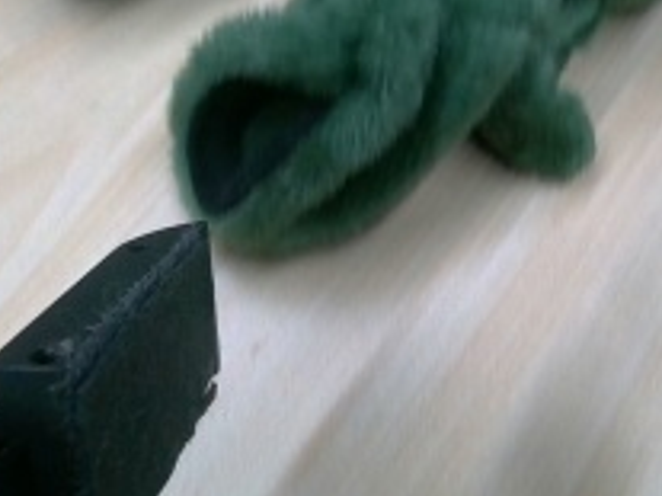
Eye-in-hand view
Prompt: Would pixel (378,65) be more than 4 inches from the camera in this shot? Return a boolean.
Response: true

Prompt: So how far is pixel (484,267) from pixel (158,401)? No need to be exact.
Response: That's roughly 3 inches.

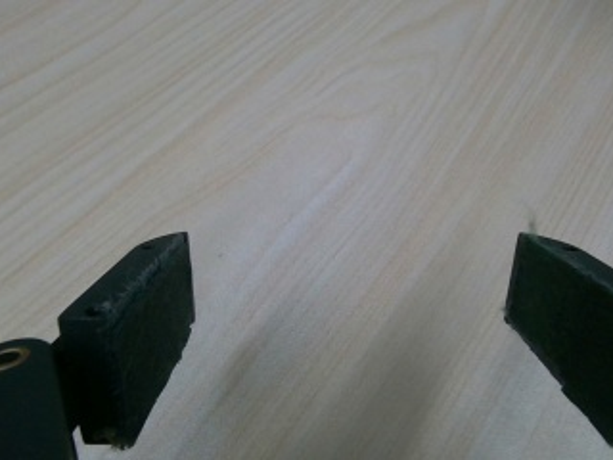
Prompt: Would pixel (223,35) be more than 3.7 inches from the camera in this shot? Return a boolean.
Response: true

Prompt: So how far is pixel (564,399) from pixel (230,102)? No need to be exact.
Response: That's roughly 6 inches.

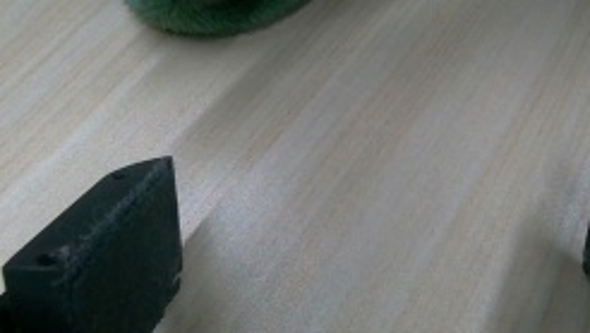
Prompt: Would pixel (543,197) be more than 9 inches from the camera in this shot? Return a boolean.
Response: false

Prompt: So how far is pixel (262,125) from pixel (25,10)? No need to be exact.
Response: That's roughly 3 inches.

